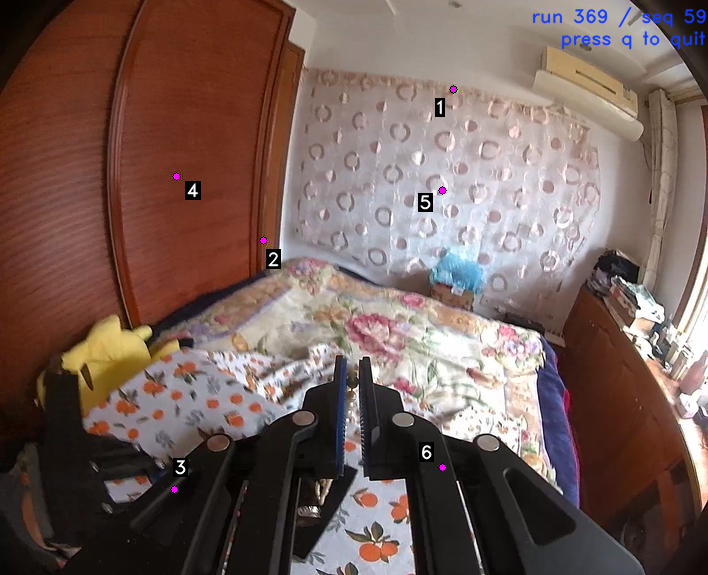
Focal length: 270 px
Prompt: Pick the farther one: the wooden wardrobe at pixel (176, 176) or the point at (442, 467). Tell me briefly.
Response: The wooden wardrobe at pixel (176, 176), I'd say.

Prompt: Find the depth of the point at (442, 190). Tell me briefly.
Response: Close to 67.4 inches.

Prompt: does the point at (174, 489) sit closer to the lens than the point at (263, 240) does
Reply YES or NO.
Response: YES.

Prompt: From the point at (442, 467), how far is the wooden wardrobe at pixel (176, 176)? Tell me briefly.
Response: Around 40.7 inches.

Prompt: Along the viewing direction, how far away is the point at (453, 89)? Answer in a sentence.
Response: It's roughly 53.6 inches from the lens.

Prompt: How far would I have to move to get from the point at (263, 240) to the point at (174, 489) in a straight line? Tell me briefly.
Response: Roughly 56.4 inches in a straight line.

